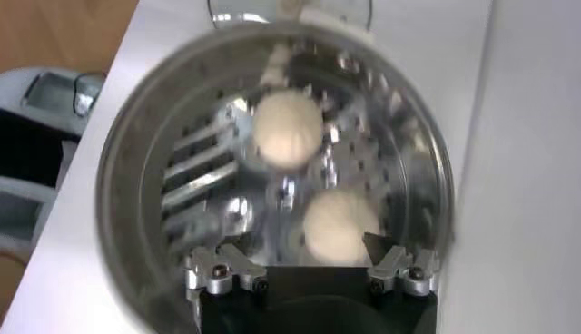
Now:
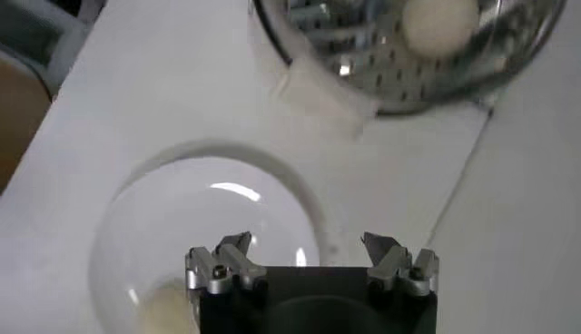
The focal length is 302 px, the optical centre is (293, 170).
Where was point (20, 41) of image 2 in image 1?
[2, 228]
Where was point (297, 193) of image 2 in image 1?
out of view
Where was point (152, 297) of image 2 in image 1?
out of view
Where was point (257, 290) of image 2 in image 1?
on the gripper
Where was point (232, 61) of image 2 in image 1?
hidden
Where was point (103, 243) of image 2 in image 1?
out of view
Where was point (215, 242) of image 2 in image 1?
out of view
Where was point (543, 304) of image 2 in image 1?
out of view
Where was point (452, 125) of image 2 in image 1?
hidden
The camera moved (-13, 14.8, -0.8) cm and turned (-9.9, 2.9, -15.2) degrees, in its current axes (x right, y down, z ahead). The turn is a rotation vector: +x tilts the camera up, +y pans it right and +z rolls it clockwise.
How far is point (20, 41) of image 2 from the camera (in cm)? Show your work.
Same point in image 1: (2, 228)
Lens distortion: small
With the camera's turn undone = (2, 228) rotated by (9.9, -2.9, 15.2) degrees = (-29, 93)
Disparity in y = 93 - 41 = 52 px
Pixels from centre = 93 - 170 = -77 px
Depth = (focal length × move down - pixels from centre × move ahead) / disparity = (302 × 14.8 - (-77) × (-0.8)) / 52 = (4469.6 - 61.6) / 52 = 4408 / 52 = 84.8 cm
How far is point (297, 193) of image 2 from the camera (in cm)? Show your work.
Same point in image 1: out of view, so can't triangulate
Estimated depth ≈ 47.1 cm
